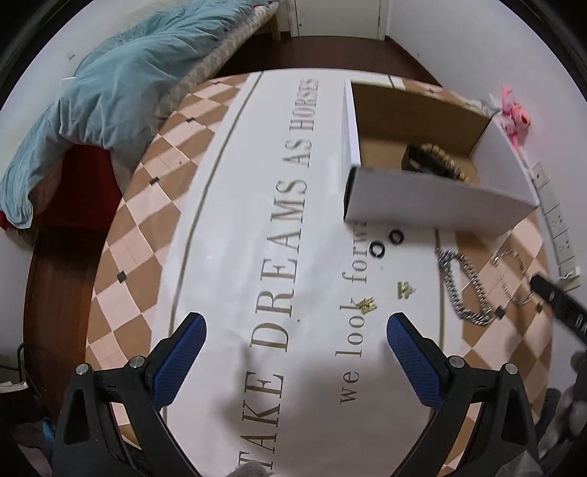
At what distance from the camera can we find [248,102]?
0.888 ft

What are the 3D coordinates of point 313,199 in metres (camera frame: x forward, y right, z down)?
(0.199, 0.016, -0.045)

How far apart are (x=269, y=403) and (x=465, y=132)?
0.333 meters

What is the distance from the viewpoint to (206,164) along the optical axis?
9.01 inches

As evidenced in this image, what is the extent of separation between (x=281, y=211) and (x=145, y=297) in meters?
0.154

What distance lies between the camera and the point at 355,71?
295 millimetres

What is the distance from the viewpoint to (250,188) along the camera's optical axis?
20.9cm

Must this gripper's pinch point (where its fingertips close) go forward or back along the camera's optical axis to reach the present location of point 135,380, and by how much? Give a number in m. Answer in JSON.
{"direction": "back", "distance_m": 0.078}

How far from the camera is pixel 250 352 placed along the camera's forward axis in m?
0.155

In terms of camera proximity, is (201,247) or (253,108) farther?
(253,108)

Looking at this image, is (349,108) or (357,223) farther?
(357,223)

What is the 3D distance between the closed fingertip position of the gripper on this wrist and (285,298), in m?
0.039

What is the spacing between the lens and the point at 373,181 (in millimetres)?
132

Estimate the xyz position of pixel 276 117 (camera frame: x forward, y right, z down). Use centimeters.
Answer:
(24.9, -2.3, -16.5)

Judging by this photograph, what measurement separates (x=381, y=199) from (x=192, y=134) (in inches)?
10.19

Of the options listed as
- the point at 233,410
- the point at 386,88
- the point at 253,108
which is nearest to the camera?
the point at 233,410

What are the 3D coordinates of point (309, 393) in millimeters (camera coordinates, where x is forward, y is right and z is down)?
(141, 11, 106)

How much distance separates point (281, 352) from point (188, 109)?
0.368 meters

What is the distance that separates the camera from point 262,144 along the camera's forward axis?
0.232m

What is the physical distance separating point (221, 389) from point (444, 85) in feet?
5.294

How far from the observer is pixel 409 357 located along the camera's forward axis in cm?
8.3

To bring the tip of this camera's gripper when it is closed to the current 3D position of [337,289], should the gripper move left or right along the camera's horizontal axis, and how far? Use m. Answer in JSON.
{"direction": "right", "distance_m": 0.032}

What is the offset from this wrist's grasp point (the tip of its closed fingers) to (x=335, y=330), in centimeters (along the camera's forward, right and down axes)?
(2.7, 3.0, 2.5)

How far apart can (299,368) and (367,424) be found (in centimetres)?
7.3

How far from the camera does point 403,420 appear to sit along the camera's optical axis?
12.3cm

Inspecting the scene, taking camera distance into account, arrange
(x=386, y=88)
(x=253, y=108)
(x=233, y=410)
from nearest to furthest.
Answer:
(x=233, y=410) < (x=386, y=88) < (x=253, y=108)

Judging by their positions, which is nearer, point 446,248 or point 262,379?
point 262,379
